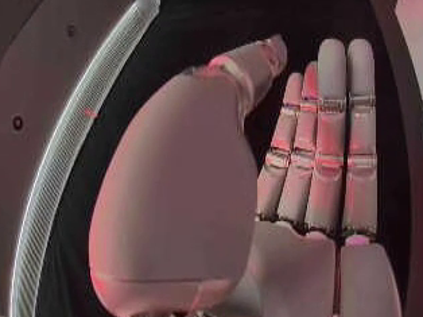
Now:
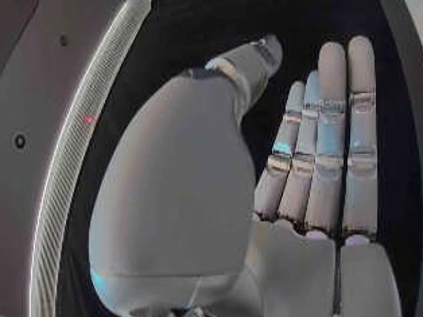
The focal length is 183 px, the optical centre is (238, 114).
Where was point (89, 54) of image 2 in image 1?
[94, 48]
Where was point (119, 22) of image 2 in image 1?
[126, 20]
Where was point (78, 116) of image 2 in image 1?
[78, 108]
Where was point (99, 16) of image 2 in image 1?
[107, 12]
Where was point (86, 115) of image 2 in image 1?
[86, 107]
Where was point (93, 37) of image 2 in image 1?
[100, 31]
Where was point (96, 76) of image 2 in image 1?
[99, 70]
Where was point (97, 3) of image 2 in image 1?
out of view
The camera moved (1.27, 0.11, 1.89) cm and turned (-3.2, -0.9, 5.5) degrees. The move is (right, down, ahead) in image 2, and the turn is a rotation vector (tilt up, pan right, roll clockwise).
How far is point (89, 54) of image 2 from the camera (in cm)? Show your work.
Same point in image 1: (94, 48)
Lens distortion: too large to triangulate
Depth: about 119.5 cm
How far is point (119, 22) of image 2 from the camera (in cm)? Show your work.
Same point in image 1: (126, 20)
Lens distortion: too large to triangulate
Depth: about 129.9 cm
